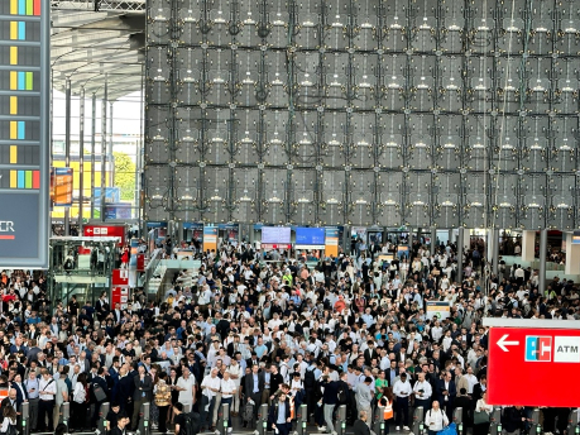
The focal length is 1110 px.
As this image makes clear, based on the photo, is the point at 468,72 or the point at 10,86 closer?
the point at 10,86

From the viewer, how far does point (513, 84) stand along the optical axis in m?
19.6

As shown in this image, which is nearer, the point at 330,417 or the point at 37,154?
the point at 37,154

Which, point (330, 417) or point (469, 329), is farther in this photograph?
point (469, 329)

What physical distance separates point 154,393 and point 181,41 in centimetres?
622

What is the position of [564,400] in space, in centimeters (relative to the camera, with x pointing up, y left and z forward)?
(-223, -334, 1357)

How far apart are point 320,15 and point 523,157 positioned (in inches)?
172

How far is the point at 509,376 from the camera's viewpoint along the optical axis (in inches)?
531

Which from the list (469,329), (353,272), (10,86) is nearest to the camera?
(10,86)

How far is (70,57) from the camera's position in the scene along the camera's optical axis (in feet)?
165

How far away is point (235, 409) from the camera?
21.6m

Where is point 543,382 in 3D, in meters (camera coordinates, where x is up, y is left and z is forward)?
(-2.01, -3.10, 13.57)

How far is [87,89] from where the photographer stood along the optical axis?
209 ft

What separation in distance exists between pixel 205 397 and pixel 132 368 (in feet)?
5.48

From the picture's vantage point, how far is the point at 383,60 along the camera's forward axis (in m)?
19.4

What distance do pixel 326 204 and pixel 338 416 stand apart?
146 inches

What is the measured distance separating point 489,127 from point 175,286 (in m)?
18.7

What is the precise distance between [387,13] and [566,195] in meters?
4.55

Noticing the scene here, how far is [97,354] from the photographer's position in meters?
21.7

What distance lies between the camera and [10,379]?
1910 centimetres

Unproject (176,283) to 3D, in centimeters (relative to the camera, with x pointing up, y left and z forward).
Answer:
(-223, 383, 3737)

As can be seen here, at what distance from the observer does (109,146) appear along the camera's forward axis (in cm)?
6836

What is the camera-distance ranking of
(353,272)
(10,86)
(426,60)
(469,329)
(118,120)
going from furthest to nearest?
(118,120) → (353,272) → (469,329) → (426,60) → (10,86)
